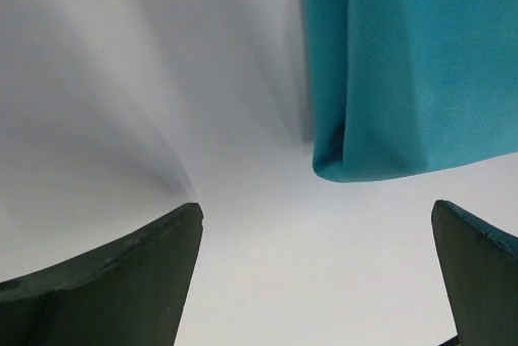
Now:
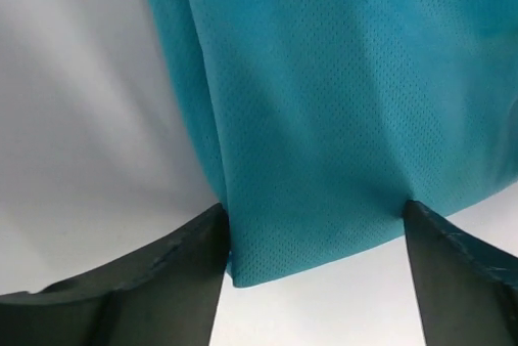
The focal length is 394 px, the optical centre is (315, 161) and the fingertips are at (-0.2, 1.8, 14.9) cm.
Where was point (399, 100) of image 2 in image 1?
[512, 11]
